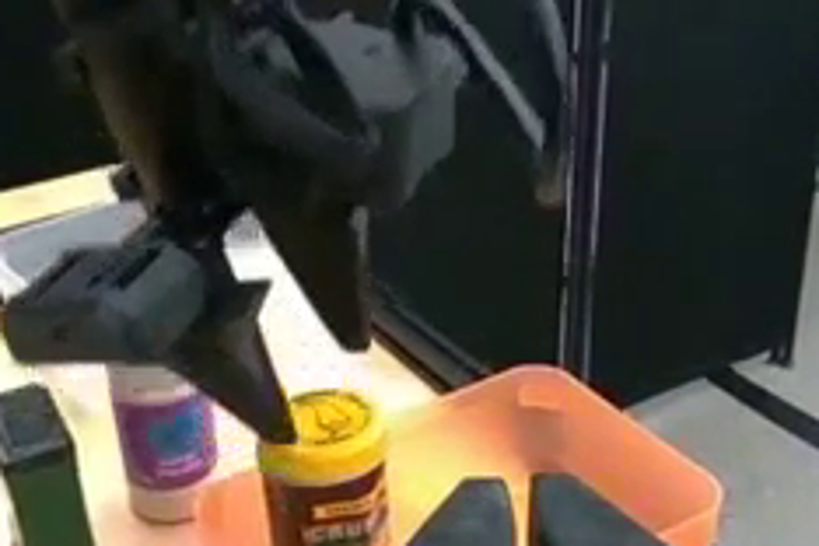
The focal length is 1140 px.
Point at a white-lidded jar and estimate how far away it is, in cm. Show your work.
Location: (162, 411)
Opposite edges: (119, 447), (215, 431)
Size in the image = √((215 − 119)² + (447 − 431)²) = 97 px
Physical size ≈ 4.5 cm
Distance from the camera = focal length × physical size / size in the image = 1140 × 4.5 / 97 = 52.9 cm
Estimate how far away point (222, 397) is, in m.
0.380
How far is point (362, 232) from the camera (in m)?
0.413
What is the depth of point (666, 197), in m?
1.859
